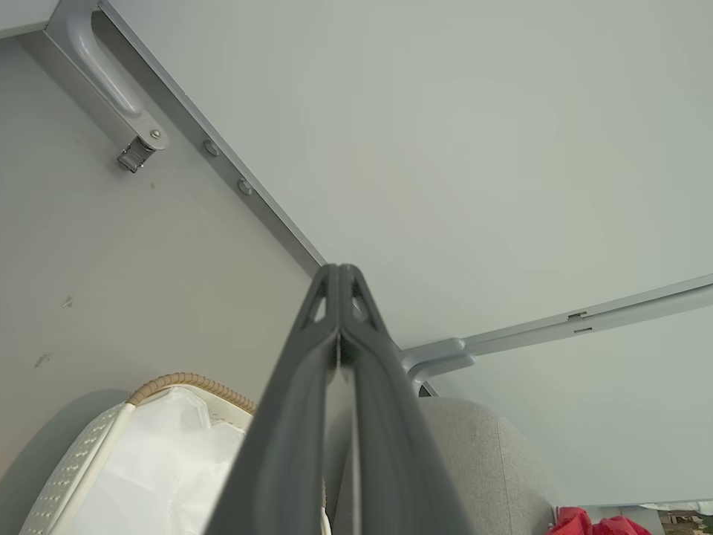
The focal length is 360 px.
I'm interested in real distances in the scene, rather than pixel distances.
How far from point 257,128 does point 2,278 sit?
0.463m

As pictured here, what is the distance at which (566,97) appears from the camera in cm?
56.9

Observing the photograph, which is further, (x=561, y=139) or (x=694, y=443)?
(x=694, y=443)

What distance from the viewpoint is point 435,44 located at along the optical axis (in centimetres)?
55.6

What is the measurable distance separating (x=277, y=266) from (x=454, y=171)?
0.430 metres

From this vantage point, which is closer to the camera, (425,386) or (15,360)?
(15,360)

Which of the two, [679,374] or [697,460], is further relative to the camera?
[697,460]

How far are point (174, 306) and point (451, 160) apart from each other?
21.26 inches

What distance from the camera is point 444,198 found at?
0.705 meters

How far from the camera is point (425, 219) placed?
738mm

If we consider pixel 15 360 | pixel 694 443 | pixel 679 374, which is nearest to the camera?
pixel 15 360

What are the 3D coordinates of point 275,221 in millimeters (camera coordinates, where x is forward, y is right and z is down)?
(887, -200, -115)

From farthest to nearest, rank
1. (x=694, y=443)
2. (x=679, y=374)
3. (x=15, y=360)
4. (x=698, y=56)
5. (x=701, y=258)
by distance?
1. (x=694, y=443)
2. (x=679, y=374)
3. (x=701, y=258)
4. (x=698, y=56)
5. (x=15, y=360)

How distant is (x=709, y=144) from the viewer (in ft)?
1.853

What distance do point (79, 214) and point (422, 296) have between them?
26.97 inches

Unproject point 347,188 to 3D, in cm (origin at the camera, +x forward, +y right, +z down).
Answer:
(72.2, -1.7, -15.6)

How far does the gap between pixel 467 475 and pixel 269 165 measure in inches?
25.56

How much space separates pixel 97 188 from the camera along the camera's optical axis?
1.775 ft

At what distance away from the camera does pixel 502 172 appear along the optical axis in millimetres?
658

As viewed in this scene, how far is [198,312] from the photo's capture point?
611 mm

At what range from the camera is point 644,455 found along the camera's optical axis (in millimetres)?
1094

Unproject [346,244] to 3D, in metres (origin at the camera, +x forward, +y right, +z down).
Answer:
(0.803, -0.022, -0.052)

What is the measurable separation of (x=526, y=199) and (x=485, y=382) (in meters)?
0.555
